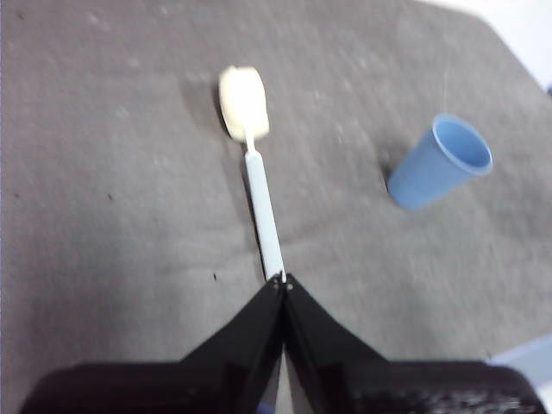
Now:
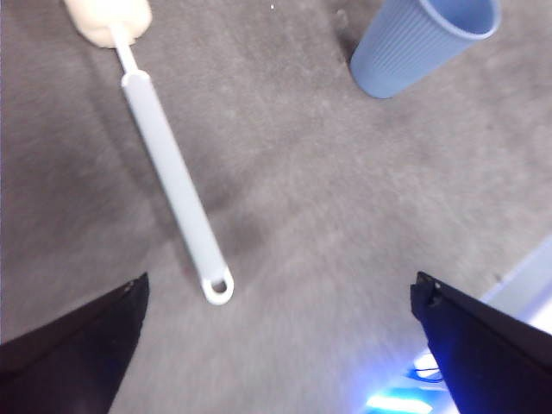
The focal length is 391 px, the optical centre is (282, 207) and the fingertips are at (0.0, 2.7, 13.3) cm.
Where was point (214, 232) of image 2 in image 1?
[280, 256]
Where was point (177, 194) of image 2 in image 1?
[264, 224]
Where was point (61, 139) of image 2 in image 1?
[201, 180]
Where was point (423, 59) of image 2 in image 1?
[438, 182]
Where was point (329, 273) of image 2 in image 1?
[354, 308]
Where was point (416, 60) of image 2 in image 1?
[433, 182]
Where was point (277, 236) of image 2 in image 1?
[321, 273]
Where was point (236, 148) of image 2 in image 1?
[303, 212]
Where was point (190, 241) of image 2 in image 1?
[266, 254]
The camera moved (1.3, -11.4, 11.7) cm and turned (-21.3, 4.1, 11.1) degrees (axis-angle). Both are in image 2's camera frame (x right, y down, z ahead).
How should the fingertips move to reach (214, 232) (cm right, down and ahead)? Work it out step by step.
Same point in image 1: (280, 256)
Lens distortion: small
With the camera's turn undone = (280, 256) rotated by (21.3, -4.1, -11.1) degrees = (247, 111)
Shift in y = 111 - 232 = -121 px
Pixels from centre = 111 - 207 = -96 px
Depth = (focal length * move down - pixels from centre * move ahead) / shift = (391 * (-11.4) - (-96) * 11.7) / (-121) = (-4457.4 - (-1123.2)) / (-121) = -3334.2 / (-121) = 27.6 cm
Right of the camera = (x - centre x) * depth / focal length = (214 - 282) * 27.6 / 391 = -4.8 cm
Down from the camera = (y - centre y) * depth / focal length = (232 - 207) * 27.6 / 391 = 1.8 cm
Offset = (right, down, depth) - fingertips = (-4.8, 1.8, 27.6) - (0.0, 2.7, 13.3) = (-4.8, -0.9, 14.3) cm
Between the fingers? no
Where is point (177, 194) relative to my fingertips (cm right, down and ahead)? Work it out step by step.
Same point in image 1: (264, 224)
Lens distortion: small
With the camera's turn undone = (264, 224) rotated by (21.3, -4.1, -11.1) degrees = (223, 81)
Shift in y = 81 - 194 = -113 px
Pixels from centre = 81 - 207 = -126 px
Depth = (focal length * move down - pixels from centre * move ahead) / shift = (391 * (-11.4) - (-126) * 11.7) / (-113) = (-4457.4 - (-1474.2)) / (-113) = -2983.2 / (-113) = 26.4 cm
Right of the camera = (x - centre x) * depth / focal length = (177 - 282) * 26.4 / 391 = -7.1 cm
Down from the camera = (y - centre y) * depth / focal length = (194 - 207) * 26.4 / 391 = -0.9 cm
Offset = (right, down, depth) - fingertips = (-7.1, -0.9, 26.4) - (0.0, 2.7, 13.3) = (-7.1, -3.6, 13.1) cm
Between the fingers? no
